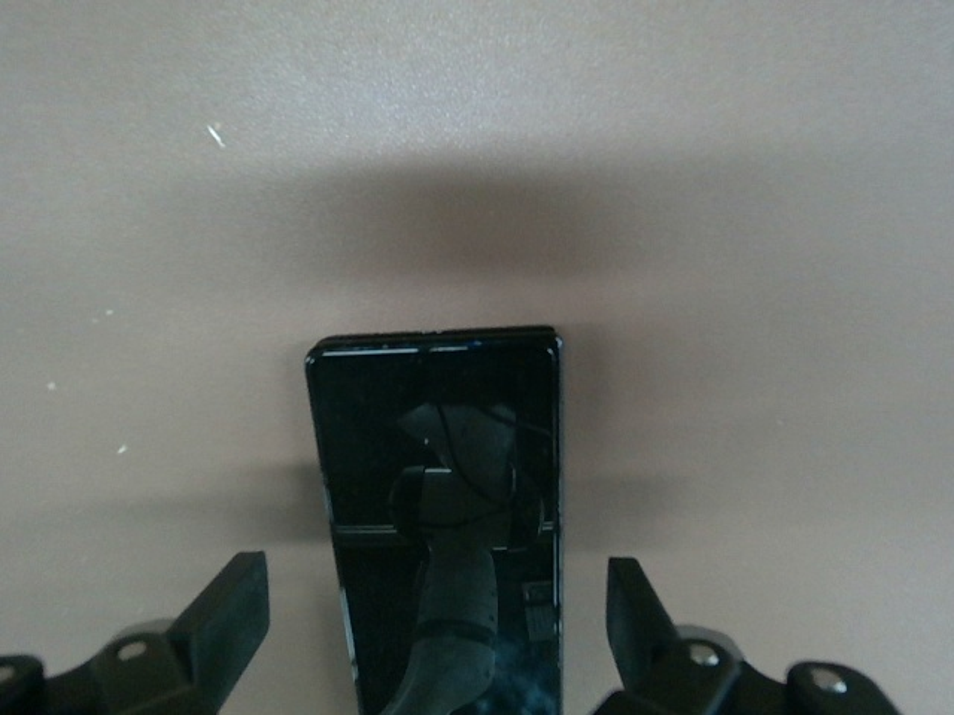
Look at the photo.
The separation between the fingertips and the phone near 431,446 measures 4 centimeters.
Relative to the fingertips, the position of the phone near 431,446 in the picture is higher.
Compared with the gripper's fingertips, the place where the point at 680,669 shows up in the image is lower.
